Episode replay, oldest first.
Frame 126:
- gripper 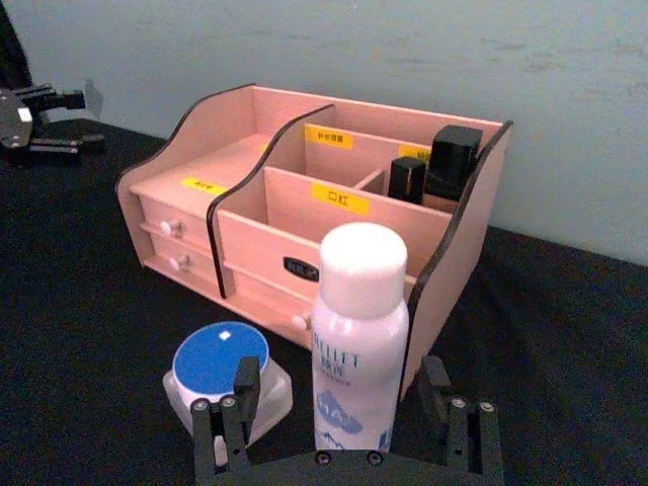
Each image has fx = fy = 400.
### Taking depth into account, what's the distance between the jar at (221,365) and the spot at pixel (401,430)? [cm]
12.1 centimeters.

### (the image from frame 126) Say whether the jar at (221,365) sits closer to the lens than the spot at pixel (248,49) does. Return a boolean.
True

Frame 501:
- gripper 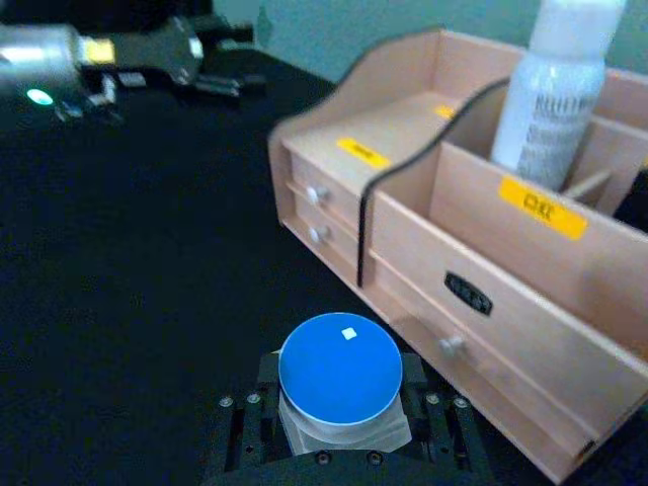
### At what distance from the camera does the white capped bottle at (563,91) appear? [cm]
19.8 centimeters.

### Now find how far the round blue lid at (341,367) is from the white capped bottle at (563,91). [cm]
17.4 centimeters.

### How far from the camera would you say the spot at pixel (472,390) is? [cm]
23.2 centimeters.

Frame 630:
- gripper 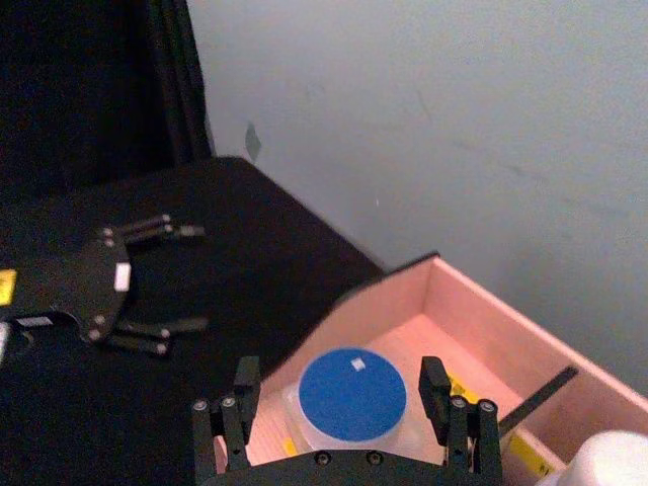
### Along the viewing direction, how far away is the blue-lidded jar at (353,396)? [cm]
19.2 centimeters.

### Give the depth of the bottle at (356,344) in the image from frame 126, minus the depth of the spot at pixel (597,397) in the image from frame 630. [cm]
-4.2 centimeters.

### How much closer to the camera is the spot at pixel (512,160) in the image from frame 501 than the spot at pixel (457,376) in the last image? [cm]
3.6 centimeters.

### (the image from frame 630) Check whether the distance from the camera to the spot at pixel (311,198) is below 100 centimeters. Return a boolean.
True

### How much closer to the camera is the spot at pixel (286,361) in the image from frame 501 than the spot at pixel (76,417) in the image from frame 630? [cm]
17.9 centimeters.

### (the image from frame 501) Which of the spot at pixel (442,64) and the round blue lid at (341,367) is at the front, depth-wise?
The round blue lid at (341,367).

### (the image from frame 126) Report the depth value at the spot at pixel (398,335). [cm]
16.8 centimeters.

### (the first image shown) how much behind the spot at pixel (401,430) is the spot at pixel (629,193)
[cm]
12.5 centimeters.

